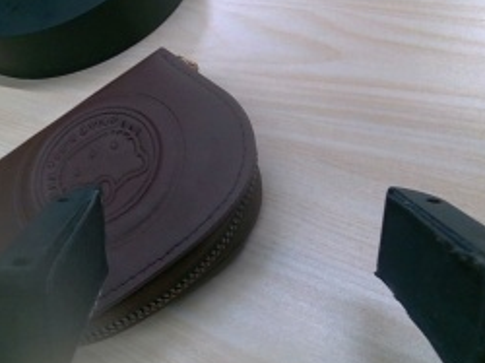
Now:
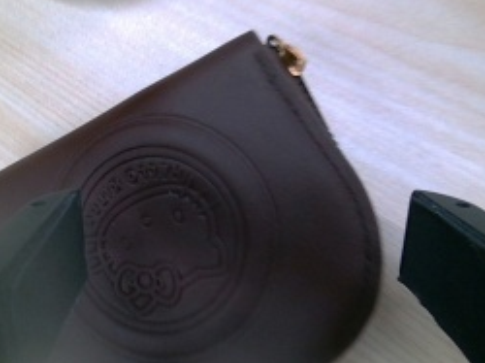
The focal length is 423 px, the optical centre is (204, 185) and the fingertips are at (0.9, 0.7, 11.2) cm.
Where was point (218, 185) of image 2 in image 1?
[140, 119]
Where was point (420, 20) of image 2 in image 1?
[277, 56]
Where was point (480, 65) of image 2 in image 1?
[320, 69]
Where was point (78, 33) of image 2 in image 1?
[59, 106]
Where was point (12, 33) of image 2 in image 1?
[14, 115]
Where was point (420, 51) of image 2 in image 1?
[281, 70]
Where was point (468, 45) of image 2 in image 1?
[310, 61]
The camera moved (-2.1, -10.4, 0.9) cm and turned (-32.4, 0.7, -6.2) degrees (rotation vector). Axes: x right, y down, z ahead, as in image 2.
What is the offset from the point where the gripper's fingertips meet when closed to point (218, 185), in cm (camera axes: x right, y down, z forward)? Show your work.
In image 1: (140, 119)
Lens distortion: small
Without the rotation = (140, 119) rotated by (32.4, -0.7, 6.2) degrees = (139, -197)
Parallax in y = -197 - 185 = -382 px
Pixels from centre = -197 - 185 = -382 px
Depth = (focal length * move down - pixels from centre * move ahead) / parallax = (423 * (-10.4) - (-382) * 0.9) / (-382) = (-4399.2 - (-343.8)) / (-382) = -4055.4 / (-382) = 10.6 cm
Right of the camera = (x - centre x) * depth / focal length = (218 - 204) * 10.6 / 423 = 0.4 cm
Down from the camera = (y - centre y) * depth / focal length = (185 - 185) * 10.6 / 423 = 0.0 cm
From the fingertips = (right, down, depth) - fingertips = (0.4, 0.0, 10.6) - (0.9, 0.7, 11.2) = (-0.5, -0.7, -0.6) cm
Would the fingertips close on that exact spot? yes
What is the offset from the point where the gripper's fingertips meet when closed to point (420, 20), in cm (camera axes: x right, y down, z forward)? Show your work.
In image 1: (277, 56)
Lens distortion: small
Without the rotation = (277, 56) rotated by (32.4, -0.7, 6.2) degrees = (340, -290)
Parallax in y = -290 - 20 = -310 px
Pixels from centre = -290 - 185 = -475 px
Depth = (focal length * move down - pixels from centre * move ahead) / parallax = (423 * (-10.4) - (-475) * 0.9) / (-310) = (-4399.2 - (-427.5)) / (-310) = -3971.7 / (-310) = 12.8 cm
Right of the camera = (x - centre x) * depth / focal length = (420 - 204) * 12.8 / 423 = 6.5 cm
Down from the camera = (y - centre y) * depth / focal length = (20 - 185) * 12.8 / 423 = -5.0 cm
From the fingertips = (right, down, depth) - fingertips = (6.5, -5.0, 12.8) - (0.9, 0.7, 11.2) = (5.6, -5.7, 1.6) cm
Would the fingertips close on that exact spot? no
